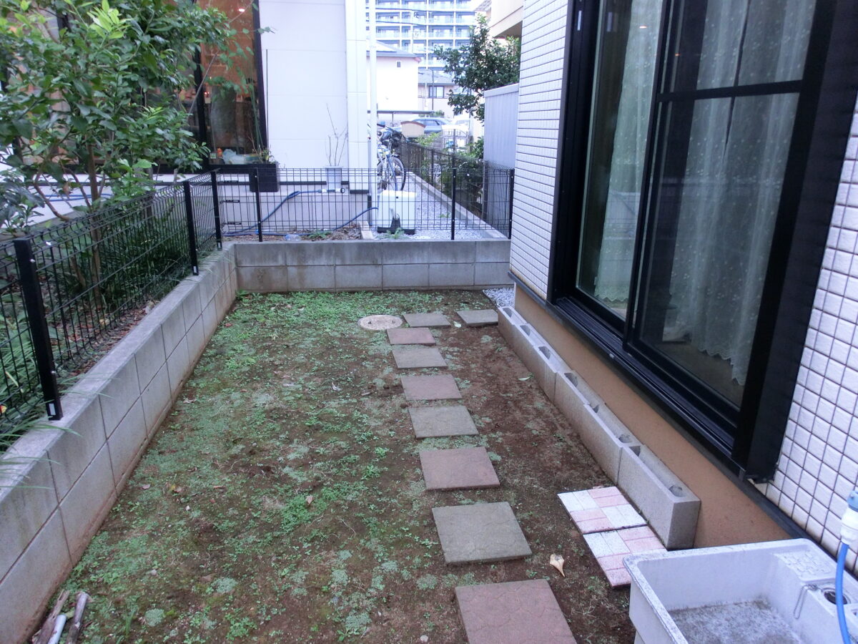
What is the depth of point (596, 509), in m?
2.320
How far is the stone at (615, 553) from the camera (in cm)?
208.5
